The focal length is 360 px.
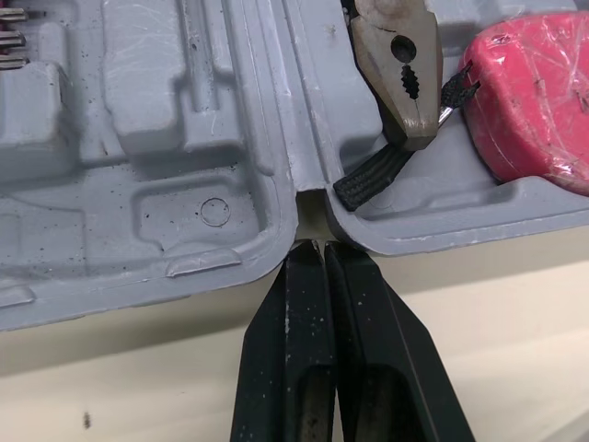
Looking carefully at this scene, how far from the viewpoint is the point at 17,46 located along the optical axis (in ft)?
0.331

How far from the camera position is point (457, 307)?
10.5cm

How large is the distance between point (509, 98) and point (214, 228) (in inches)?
3.60

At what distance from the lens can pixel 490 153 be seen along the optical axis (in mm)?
110

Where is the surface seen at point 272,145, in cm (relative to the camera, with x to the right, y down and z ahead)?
(-0.5, -1.8, 8.4)

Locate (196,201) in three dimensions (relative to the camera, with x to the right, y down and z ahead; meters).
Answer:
(-0.028, -0.007, 0.103)

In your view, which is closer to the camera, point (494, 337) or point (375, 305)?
point (375, 305)

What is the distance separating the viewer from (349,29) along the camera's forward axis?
10.0cm

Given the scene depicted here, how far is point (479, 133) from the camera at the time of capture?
11.2 cm

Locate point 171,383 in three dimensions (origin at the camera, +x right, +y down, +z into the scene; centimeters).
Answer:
(-3.2, 4.1, 9.2)

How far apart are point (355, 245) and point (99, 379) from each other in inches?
2.84

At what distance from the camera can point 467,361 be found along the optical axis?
0.102 meters

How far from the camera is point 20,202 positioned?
0.318 feet

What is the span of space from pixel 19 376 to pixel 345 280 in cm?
8.5

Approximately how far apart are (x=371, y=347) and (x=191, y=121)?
69mm

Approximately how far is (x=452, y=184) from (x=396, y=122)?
0.032 meters

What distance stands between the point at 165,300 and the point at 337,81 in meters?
0.068

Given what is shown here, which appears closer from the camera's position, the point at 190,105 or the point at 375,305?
the point at 375,305

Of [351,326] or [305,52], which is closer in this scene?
[351,326]

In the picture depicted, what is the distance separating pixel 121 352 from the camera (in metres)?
0.093

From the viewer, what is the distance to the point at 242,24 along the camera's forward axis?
0.306 ft
